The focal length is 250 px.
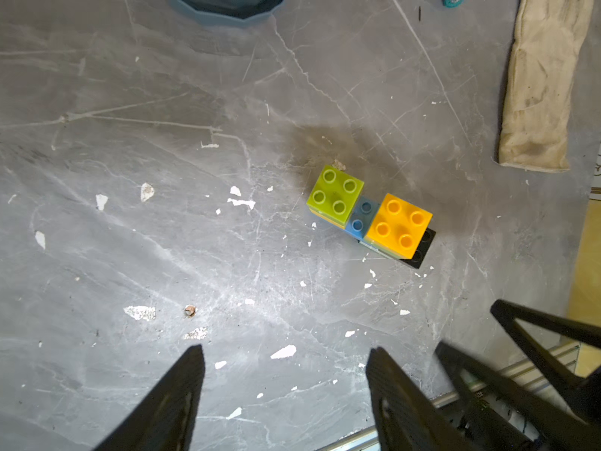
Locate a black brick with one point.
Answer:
(424, 250)

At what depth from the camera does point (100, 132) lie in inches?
6.32

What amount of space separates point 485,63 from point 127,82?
371 millimetres

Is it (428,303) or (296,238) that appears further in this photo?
(428,303)

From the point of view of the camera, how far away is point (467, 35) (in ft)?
0.941

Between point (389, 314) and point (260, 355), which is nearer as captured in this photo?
point (260, 355)

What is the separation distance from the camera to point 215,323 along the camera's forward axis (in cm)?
21.8

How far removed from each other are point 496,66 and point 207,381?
0.451 metres

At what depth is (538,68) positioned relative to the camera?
0.327 meters

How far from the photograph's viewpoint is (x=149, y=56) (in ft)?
0.543

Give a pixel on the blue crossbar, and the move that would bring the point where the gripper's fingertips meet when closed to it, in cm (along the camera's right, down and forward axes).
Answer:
(361, 218), offset (5.2, -5.4, 9.5)

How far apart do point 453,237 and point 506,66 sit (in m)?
0.203

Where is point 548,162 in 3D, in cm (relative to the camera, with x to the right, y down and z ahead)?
(33.5, -8.0, 36.7)

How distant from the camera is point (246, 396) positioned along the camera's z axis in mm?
245

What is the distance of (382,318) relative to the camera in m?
0.305

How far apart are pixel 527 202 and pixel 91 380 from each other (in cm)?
54.7

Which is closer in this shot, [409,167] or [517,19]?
[409,167]

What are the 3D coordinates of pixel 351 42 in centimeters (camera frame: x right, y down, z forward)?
(4.5, -15.5, 22.9)

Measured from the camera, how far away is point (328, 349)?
278mm
